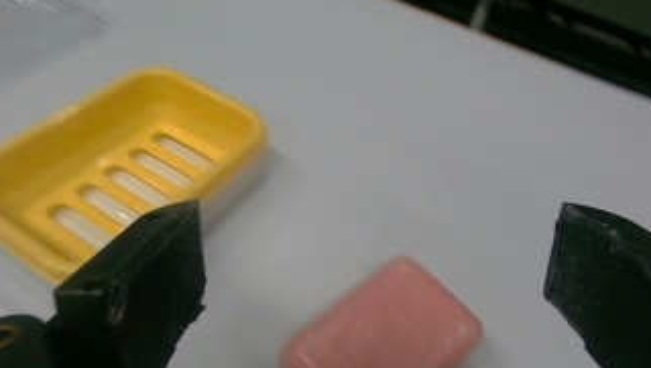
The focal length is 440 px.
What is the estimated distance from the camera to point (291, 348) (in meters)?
0.17

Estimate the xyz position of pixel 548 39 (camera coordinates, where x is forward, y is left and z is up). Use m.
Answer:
(1.636, -0.819, 0.529)

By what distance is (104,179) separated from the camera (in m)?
0.23

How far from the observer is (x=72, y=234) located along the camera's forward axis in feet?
0.69

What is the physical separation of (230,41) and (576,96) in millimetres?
289

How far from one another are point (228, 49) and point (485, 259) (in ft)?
0.80

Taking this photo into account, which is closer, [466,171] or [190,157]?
[190,157]

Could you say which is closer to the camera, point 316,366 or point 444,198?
point 316,366

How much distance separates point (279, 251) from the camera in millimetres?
230

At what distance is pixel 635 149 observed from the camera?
0.33m

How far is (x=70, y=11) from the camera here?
14.08 inches

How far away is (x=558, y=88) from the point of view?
1.232 ft

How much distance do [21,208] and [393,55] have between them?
0.29m

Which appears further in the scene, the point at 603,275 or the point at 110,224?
the point at 110,224

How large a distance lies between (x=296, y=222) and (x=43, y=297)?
124 mm

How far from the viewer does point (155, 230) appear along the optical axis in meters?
0.07

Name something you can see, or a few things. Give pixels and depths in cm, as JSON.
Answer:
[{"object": "soap", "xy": [381, 348], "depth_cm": 17.0}]

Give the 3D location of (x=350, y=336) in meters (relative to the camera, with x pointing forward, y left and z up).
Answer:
(0.172, -0.010, -0.061)
